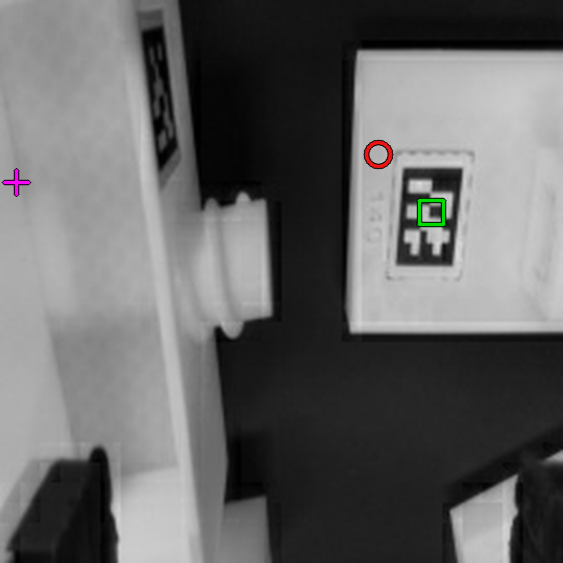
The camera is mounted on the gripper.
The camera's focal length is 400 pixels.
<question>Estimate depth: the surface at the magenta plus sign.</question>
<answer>0.138 m</answer>
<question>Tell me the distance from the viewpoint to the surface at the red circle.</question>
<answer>0.130 m</answer>
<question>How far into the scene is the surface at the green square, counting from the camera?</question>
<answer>0.134 m</answer>
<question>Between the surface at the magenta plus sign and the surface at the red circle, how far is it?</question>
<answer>0.124 m</answer>
